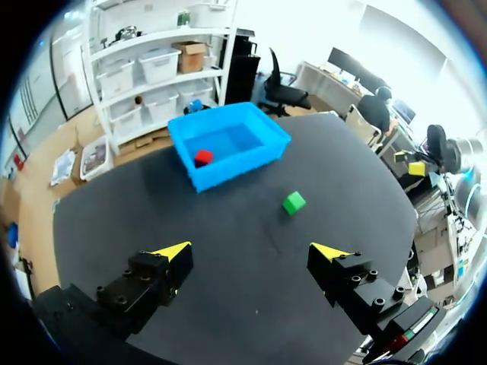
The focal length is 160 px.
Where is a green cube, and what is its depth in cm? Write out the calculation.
Position in the image: (293, 203)
Opposite edges: (285, 209), (301, 196)
Size in the image = √((301 − 285)² + (209 − 196)²) = 21 px
Real size ≈ 4.1 cm
Depth = focal length × real size ÷ size in the image = 160 × 4.1 ÷ 21 = 31.2 cm
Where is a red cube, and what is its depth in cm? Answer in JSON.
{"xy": [203, 157], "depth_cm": 31.2}
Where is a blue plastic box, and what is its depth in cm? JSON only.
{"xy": [244, 140], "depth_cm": 40.9}
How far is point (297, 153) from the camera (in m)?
0.430
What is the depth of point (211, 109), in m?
0.345
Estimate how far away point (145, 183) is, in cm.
28.6
